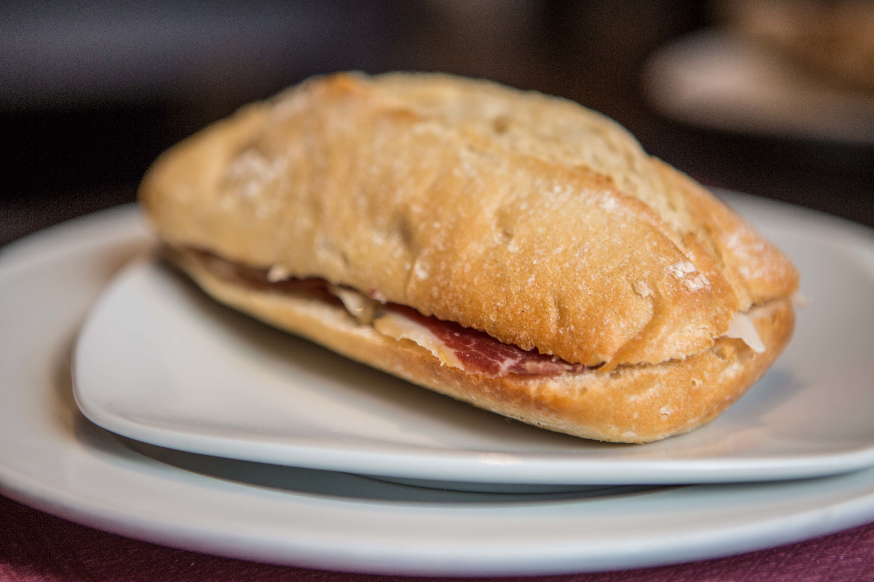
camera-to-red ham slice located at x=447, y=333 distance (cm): 22.5
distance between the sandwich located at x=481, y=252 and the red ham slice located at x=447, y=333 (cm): 1.7
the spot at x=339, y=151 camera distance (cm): 25.6
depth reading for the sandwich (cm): 22.3
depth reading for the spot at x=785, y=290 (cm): 22.2
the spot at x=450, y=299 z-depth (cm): 22.3
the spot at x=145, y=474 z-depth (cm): 19.5
